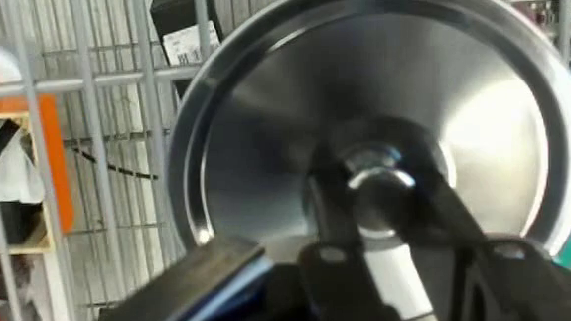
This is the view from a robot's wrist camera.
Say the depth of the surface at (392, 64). Approximately 17.8 cm
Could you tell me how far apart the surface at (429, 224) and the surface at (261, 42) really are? Approximately 5.9 cm
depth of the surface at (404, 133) Approximately 17.9 cm
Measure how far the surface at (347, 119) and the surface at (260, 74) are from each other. Approximately 2.4 cm
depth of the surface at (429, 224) Approximately 15.8 cm
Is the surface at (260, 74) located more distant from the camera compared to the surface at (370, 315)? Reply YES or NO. YES
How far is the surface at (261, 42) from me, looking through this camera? Approximately 17.6 cm
